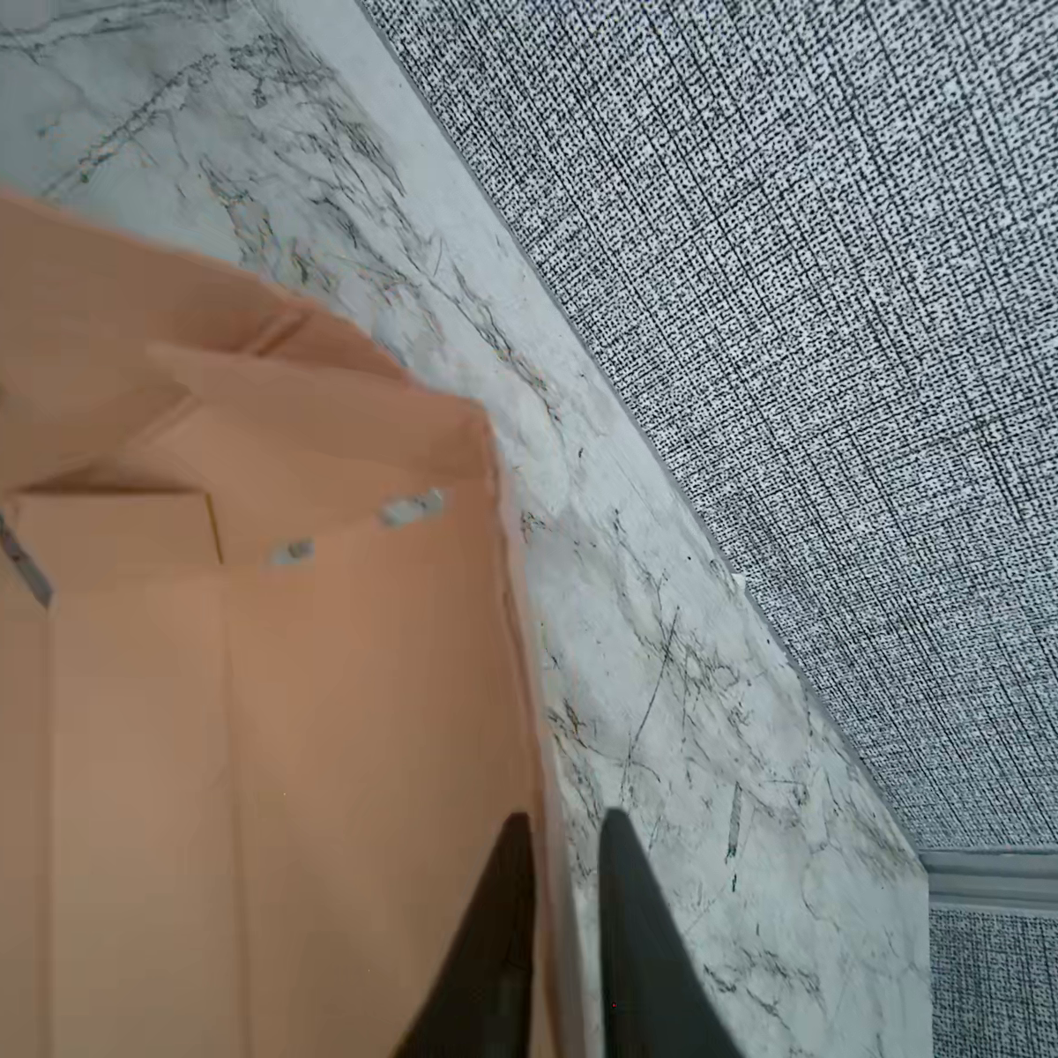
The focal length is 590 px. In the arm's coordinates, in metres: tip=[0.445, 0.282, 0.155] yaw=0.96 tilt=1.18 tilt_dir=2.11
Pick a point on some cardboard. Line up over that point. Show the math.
Cardboard: at (117, 733)
Spot straight below the gripper: (266, 868)
Error right in the image: about -0.047 m
Error up in the image: about 0.029 m
Image right, in the arm's axes = (cos(yaw), sin(yaw)) = (cos(0.96), sin(0.96)) = (0.574, 0.819)
Image up, in the arm's axes = (-sin(yaw), cos(yaw)) = (-0.819, 0.574)
Move = error right * image right + error up * image up = -0.047 * (0.574, 0.819) + 0.029 * (-0.819, 0.574) = (-0.051, -0.022) m
New position = tip + move = (0.445, 0.282) + (-0.051, -0.022) = (0.394, 0.260) m
Distance to move = sqrt((-0.051)^2 + (-0.022)^2) = 0.056 m
Lined up to begin with (within 0.02 m)? 0.056 >= 0.02, so no
